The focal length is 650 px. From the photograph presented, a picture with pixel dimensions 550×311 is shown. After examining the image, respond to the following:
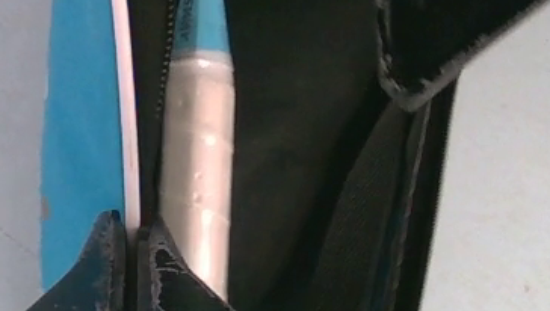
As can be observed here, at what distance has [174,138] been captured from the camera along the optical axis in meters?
0.218

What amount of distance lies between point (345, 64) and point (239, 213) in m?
0.076

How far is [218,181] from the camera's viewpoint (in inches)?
8.59

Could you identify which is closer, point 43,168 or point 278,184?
point 43,168

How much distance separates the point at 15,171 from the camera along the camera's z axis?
28.9 cm

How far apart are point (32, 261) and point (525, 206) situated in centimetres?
20.6

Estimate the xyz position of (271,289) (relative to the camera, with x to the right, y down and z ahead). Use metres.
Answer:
(-0.003, 0.055, 0.272)

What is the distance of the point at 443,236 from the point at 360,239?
0.031m

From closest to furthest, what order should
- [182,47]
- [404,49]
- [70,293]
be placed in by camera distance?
[70,293] → [404,49] → [182,47]

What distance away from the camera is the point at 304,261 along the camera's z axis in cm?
27.2

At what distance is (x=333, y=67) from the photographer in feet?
0.916

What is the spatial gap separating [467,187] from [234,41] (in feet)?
0.363

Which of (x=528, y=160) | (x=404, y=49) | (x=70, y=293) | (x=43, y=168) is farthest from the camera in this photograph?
(x=528, y=160)

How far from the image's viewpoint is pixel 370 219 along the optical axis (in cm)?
27.2

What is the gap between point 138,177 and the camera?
13.7 cm

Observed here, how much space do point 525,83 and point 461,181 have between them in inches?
1.77

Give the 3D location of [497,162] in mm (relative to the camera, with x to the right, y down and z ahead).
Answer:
(83, 3, 272)

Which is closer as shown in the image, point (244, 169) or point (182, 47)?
point (182, 47)

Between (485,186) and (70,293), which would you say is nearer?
(70,293)

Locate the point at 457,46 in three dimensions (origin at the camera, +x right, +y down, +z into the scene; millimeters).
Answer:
(45, -28, 178)

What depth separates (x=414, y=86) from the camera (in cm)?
19.1

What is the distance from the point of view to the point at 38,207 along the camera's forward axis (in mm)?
286

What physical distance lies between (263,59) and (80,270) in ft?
0.628
